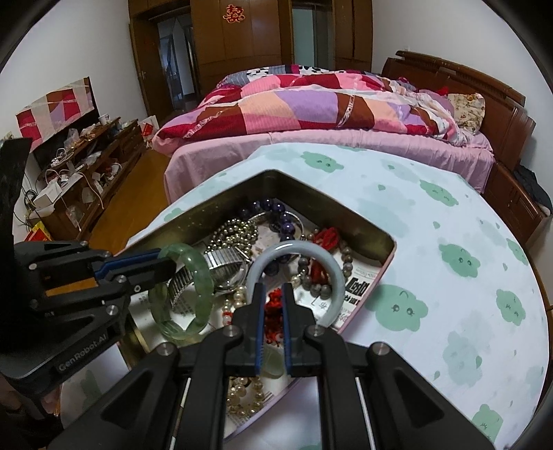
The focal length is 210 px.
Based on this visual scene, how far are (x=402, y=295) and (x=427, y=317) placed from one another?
3.3 centimetres

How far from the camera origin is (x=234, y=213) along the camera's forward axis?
210 millimetres

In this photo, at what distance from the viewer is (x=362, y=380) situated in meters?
0.061

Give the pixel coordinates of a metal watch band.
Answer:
(221, 263)

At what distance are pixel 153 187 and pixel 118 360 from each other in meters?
1.569

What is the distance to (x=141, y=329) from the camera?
133 millimetres

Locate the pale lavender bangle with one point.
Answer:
[311,263]

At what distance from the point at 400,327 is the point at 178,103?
4574 millimetres

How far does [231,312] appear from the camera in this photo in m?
0.149

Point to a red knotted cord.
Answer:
[275,308]

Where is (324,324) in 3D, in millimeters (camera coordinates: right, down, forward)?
(37, 60, 132)

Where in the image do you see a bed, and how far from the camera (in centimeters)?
(311, 104), 70.1 centimeters

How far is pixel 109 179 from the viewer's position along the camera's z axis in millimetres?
1339

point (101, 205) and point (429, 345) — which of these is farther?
point (101, 205)

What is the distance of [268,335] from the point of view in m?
0.116

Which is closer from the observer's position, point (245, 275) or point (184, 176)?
point (245, 275)

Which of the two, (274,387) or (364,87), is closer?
(274,387)

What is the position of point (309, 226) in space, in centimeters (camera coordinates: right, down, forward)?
(3.9, -1.0, 20.9)

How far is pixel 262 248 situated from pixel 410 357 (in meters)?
0.162

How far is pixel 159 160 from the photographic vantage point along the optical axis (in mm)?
1704

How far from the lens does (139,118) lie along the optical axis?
2.178m
